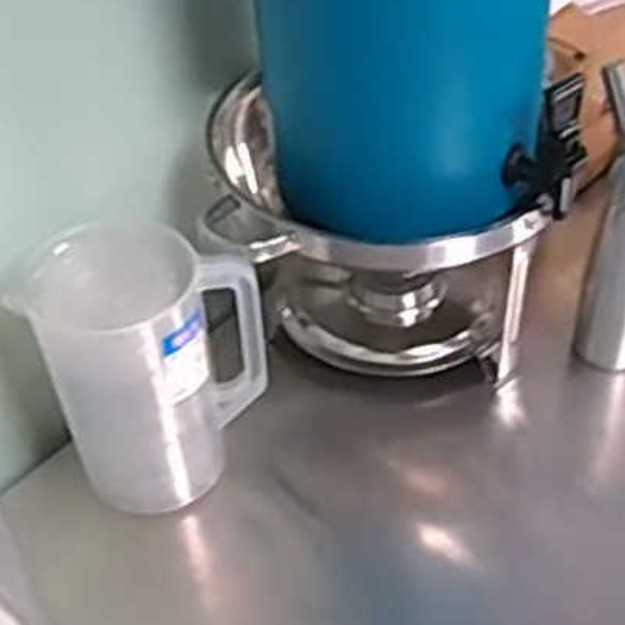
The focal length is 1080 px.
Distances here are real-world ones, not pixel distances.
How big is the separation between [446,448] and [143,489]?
39.5cm

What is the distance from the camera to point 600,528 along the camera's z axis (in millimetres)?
1252

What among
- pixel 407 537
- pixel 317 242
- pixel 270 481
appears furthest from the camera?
pixel 407 537

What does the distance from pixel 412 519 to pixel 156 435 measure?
54.6cm

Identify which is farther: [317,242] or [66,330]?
[317,242]

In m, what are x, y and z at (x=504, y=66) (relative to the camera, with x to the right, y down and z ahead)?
(0.160, -0.203, 0.910)

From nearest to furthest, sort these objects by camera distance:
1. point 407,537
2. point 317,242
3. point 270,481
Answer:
point 317,242, point 270,481, point 407,537

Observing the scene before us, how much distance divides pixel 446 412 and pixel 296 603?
1.169 feet

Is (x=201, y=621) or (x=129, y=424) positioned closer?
(x=129, y=424)

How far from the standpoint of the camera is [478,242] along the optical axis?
98.7 centimetres

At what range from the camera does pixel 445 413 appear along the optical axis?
1.129 m

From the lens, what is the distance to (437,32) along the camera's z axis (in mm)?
898

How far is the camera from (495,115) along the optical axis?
0.932 meters

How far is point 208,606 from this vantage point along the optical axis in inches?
48.78

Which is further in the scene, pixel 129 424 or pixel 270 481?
pixel 270 481

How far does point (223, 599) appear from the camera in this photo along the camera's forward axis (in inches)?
48.94

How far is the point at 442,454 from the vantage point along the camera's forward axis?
47.92 inches

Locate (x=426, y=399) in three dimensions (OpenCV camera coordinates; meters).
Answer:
(0.118, 0.091, 1.121)

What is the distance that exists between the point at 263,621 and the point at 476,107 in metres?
0.674

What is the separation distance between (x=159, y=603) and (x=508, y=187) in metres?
0.608

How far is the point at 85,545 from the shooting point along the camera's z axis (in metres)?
1.152

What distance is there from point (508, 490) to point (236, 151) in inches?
20.57

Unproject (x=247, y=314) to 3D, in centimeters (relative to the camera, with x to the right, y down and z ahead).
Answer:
(-5.2, 0.3, 89.0)
